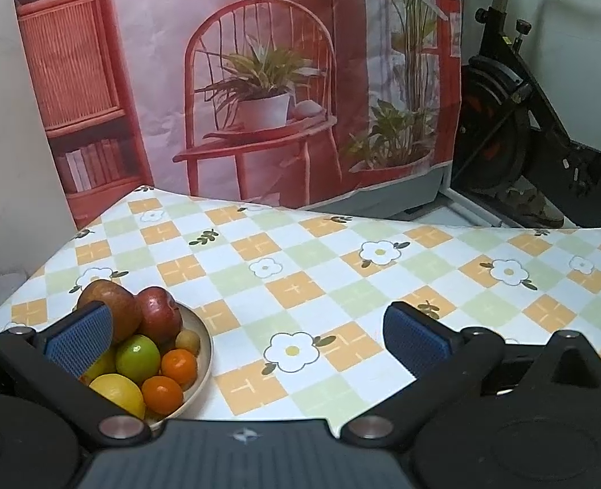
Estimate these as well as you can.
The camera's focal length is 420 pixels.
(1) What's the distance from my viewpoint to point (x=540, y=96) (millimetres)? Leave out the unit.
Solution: 1122
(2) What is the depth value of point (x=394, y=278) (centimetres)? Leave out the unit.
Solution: 51.9
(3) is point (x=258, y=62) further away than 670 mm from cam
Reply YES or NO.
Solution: YES
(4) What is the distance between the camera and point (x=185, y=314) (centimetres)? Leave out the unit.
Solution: 44.9
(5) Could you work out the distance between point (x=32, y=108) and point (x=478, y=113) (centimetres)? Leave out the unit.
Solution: 143.5
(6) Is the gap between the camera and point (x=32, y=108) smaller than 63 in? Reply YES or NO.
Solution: YES
